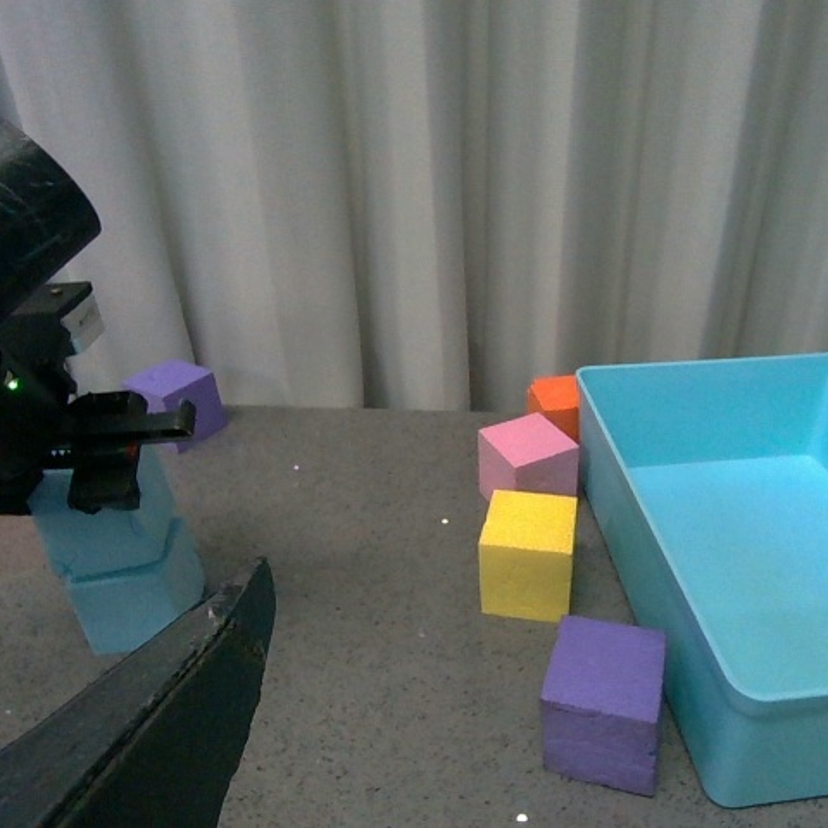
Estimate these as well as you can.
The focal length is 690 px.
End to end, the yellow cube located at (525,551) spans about 82 mm.
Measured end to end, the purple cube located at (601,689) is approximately 79 mm.
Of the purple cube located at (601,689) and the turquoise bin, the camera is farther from the turquoise bin.
